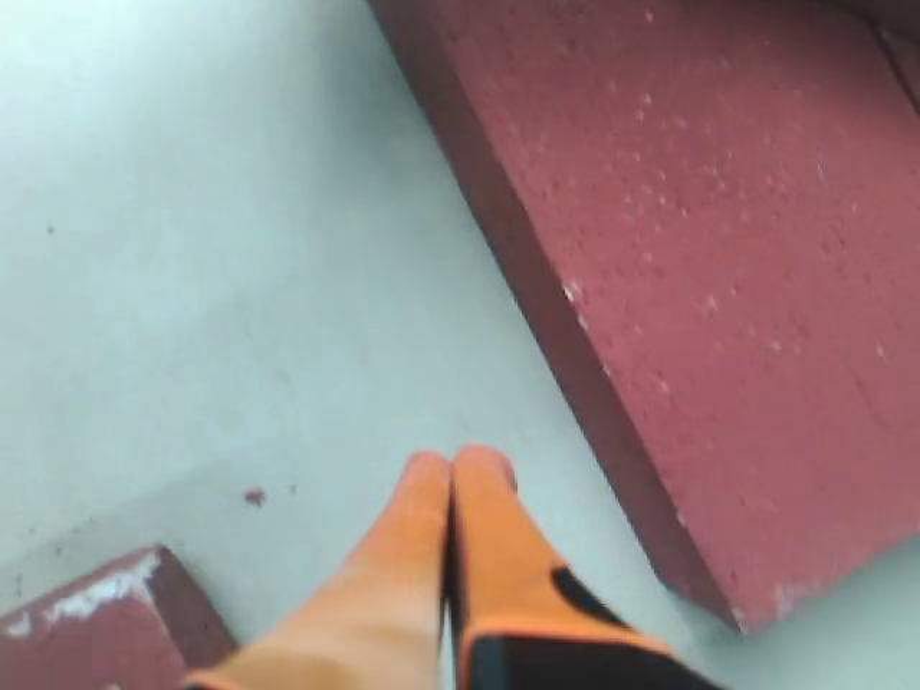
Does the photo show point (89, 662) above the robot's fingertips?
No.

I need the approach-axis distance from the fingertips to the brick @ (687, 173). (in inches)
Projected onto the approach axis, the distance from the fingertips to the brick @ (687, 173) comes to 3.6 in.

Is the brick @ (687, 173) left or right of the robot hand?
To line up with the brick @ (687, 173), the gripper must shift right.

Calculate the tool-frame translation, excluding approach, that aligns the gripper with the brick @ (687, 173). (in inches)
The alignment correction needed for the brick @ (687, 173) in the end effector's frame is 2.5 in right and 1.6 in up.

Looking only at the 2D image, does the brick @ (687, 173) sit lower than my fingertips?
No.

